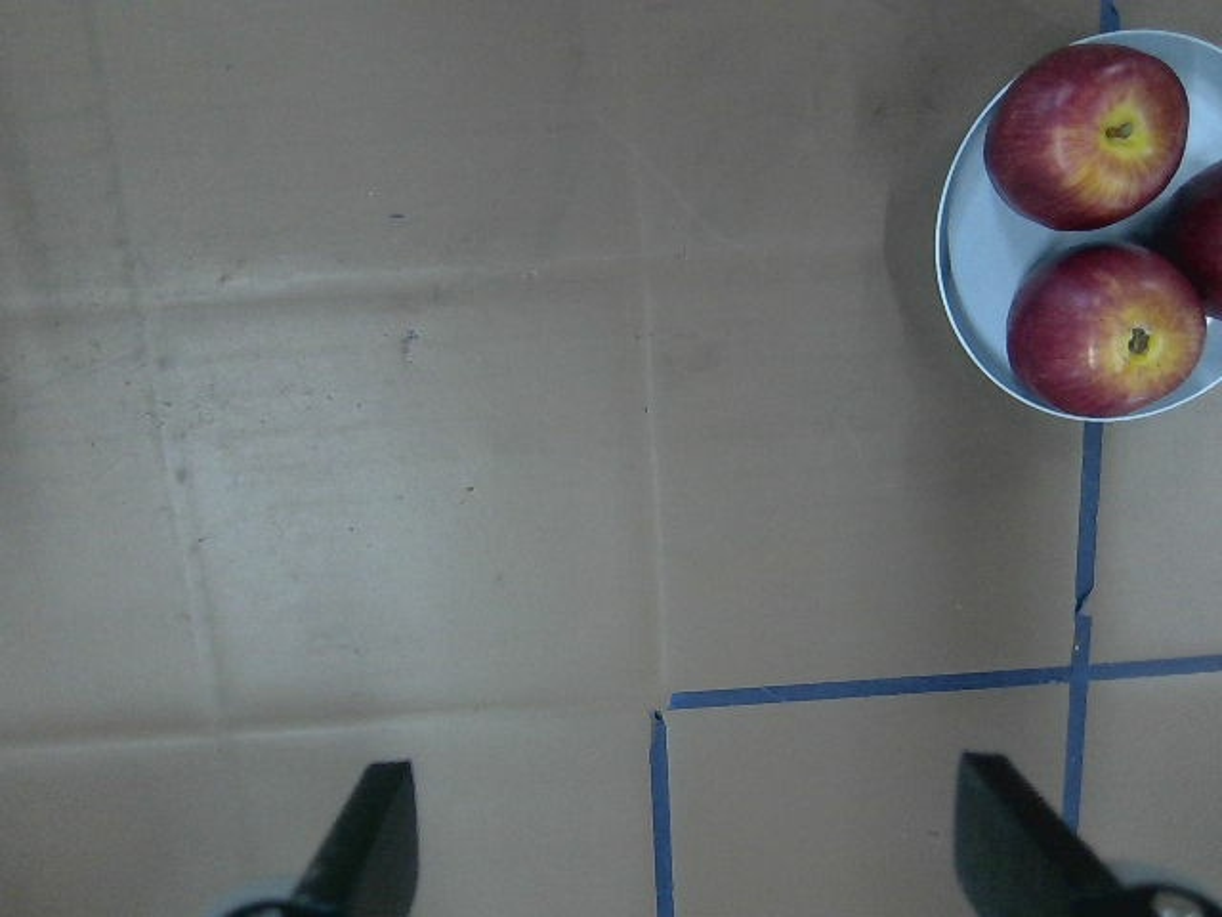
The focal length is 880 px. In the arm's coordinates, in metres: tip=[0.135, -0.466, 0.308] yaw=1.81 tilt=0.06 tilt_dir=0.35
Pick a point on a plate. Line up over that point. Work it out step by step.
Plate: pixel (986, 247)
Spot straight below the gripper: (636, 482)
Offset right in the picture ≈ 0.174 m
Offset up in the picture ≈ 0.118 m
Picture right, in the arm's axes = (cos(yaw), sin(yaw)) = (cos(1.81), sin(1.81)) = (-0.237, 0.972)
Picture up, in the arm's axes = (-sin(yaw), cos(yaw)) = (-0.972, -0.237)
Move = offset right · picture right + offset up · picture up = 0.174 · (-0.237, 0.972) + 0.118 · (-0.972, -0.237) = (-0.156, 0.141) m
Goal = tip + move = (0.135, -0.466) + (-0.156, 0.141) = (-0.021, -0.325) m
Length of the move = √((-0.156)² + 0.141²) = 0.210 m
Lined up to begin with (within 0.02 m)? 0.210 ≥ 0.02, so no
